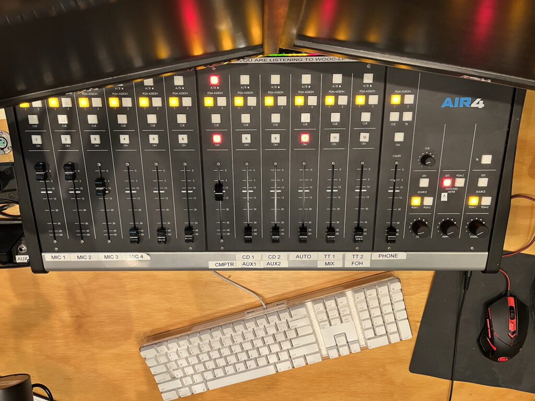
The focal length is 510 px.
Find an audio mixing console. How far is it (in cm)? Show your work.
Location: (269, 169)
Edge pixels: (22, 180), (509, 162)
Span in the image = √((509 - 22)² + (180 - 162)²) = 487 px
True span ≈ 70.4 cm
Depth = focal length · true span / span in the image = 510 · 70.4 / 487 = 73.7 cm
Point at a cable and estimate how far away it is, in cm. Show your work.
Location: (241, 287)
Edge pixels: (212, 270), (267, 307)
Span in the image = √((267 - 212)² + (307 - 270)²) = 66 px
True span ≈ 11.5 cm
Depth = focal length · true span / span in the image = 510 · 11.5 / 66 = 88.9 cm
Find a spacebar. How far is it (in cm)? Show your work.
Location: (241, 377)
Edge pixels: (207, 385), (275, 369)
Span in the image = √((275 - 207)² + (385 - 369)²) = 70 px
True span ≈ 12.2 cm
Depth = focal length · true span / span in the image = 510 · 12.2 / 70 = 88.9 cm
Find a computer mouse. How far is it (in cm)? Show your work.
Location: (504, 328)
Edge pixels: (494, 361), (514, 296)
Span in the image = √((514 - 494)² + (361 - 296)²) = 68 px
True span ≈ 11.5 cm
Depth = focal length · true span / span in the image = 510 · 11.5 / 68 = 86.2 cm
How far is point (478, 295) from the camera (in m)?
0.886
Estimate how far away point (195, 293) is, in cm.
89.8
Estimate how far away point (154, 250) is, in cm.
77.5
